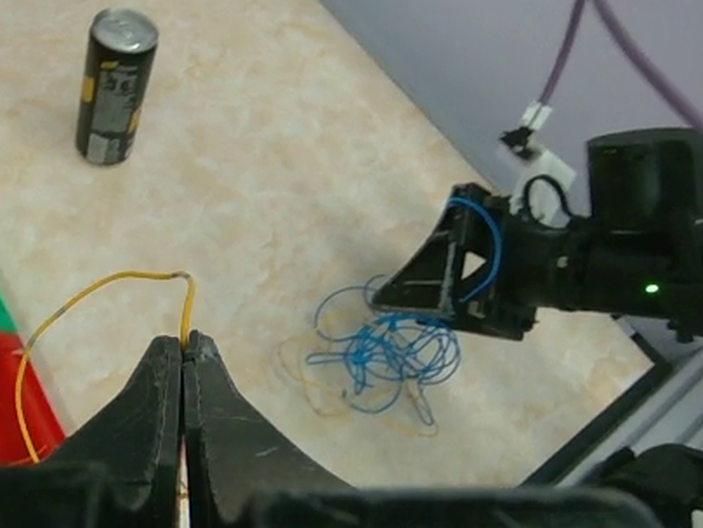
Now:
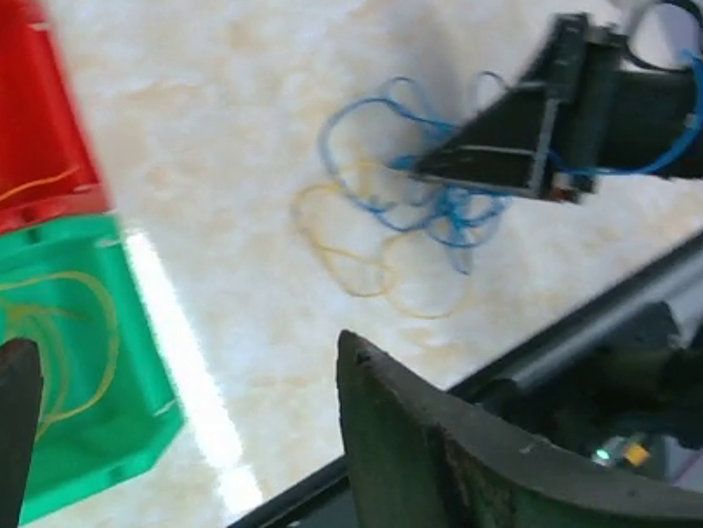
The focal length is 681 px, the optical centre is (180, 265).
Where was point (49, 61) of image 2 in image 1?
[25, 375]
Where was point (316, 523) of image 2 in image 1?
out of view
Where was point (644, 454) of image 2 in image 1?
out of view
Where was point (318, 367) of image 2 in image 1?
out of view
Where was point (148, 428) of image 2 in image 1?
out of view
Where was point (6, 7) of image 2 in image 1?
out of view
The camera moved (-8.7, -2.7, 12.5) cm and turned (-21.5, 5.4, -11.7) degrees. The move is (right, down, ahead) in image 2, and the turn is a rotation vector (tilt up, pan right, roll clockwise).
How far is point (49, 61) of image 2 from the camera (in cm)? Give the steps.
Match in image 1: (25, 375)
Lens distortion: small
With the camera's turn undone = (25, 375) rotated by (21.5, -5.4, 11.7) degrees = (-41, 75)
Parallax in x = -41 − 49 = -90 px
Pixels from centre = -41 − 180 = -221 px
Depth = (focal length × move right − pixels from centre × move ahead) / parallax = (681 × (-8.7) − (-221) × 12.5) / (-90) = (-5924.7 − (-2762.5)) / (-90) = -3162.2 / (-90) = 35.1 cm
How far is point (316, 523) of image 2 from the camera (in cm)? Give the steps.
Match in image 1: out of view, so can't triangulate
Estimated depth ≈ 42.1 cm
